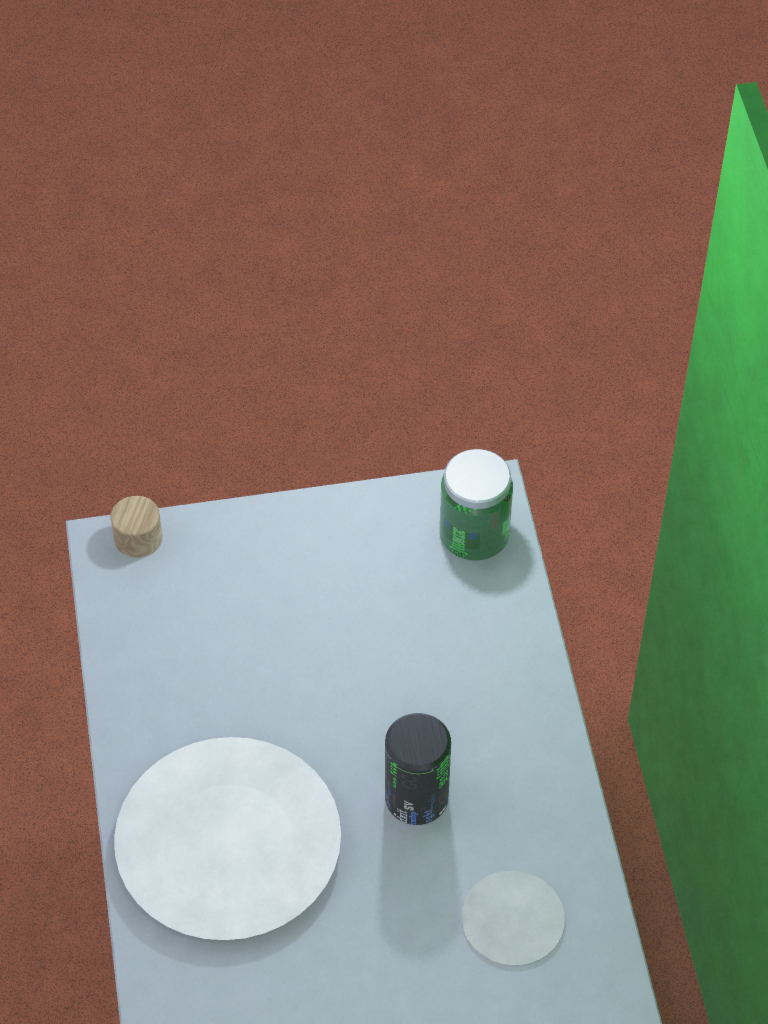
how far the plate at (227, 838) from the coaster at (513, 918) 0.30 m
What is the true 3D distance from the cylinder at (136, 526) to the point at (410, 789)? 0.46 m
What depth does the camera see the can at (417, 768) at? 2.25 m
